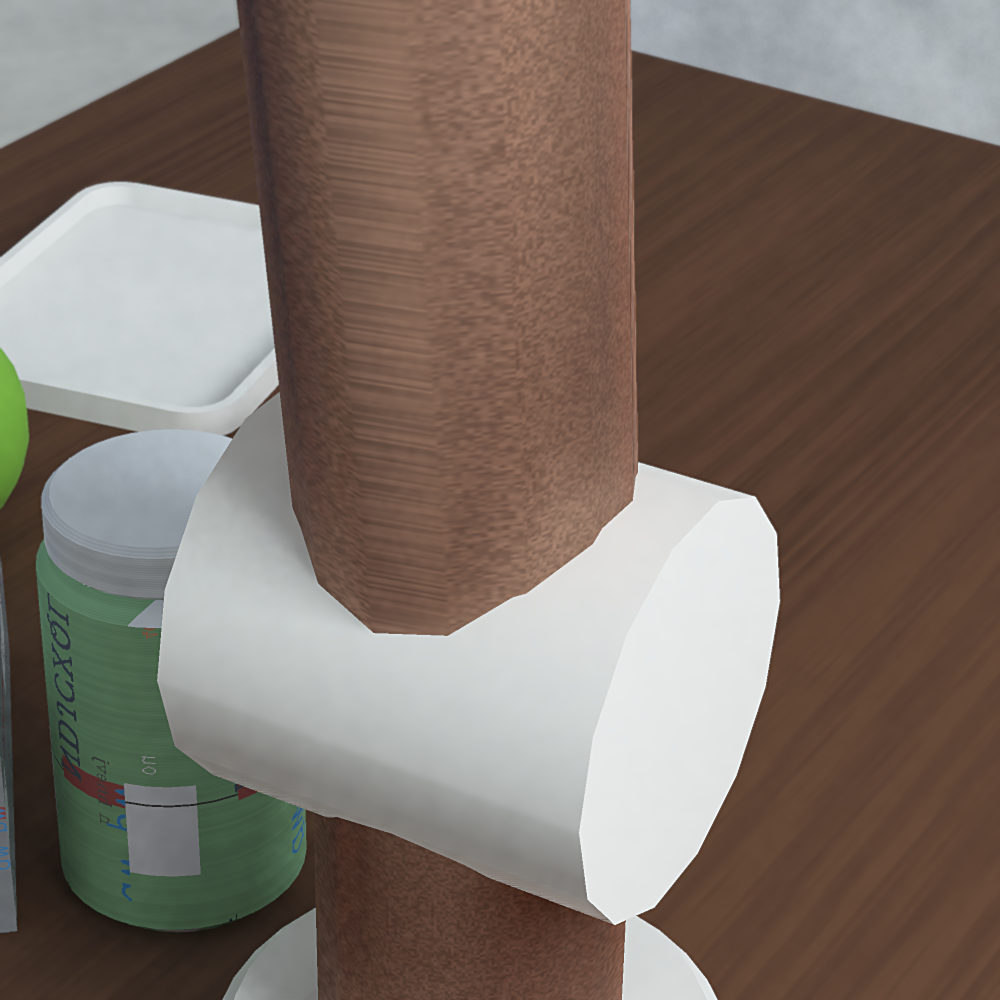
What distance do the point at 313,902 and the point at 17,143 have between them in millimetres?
500

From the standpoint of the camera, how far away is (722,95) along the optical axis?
120.0 centimetres

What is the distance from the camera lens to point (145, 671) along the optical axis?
68.0 centimetres

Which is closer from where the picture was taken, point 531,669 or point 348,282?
point 348,282

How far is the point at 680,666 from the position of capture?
565 millimetres

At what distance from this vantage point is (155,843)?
0.708 m

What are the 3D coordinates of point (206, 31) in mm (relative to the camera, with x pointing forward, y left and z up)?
(2828, 295, 471)

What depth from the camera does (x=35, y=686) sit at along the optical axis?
82.3 cm

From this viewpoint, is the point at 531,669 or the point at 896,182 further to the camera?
the point at 896,182

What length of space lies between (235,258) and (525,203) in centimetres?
57.3

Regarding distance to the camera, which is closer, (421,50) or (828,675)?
(421,50)

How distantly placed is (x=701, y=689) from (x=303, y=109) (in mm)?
160

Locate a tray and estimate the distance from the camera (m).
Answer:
[142,310], 1.019 m

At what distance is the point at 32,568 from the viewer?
2.878ft

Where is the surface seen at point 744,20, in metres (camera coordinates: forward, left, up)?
(1.356, -0.118, 0.231)

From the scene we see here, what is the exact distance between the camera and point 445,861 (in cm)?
58.2

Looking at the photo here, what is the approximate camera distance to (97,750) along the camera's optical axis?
69.8cm

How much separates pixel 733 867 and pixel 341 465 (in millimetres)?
264
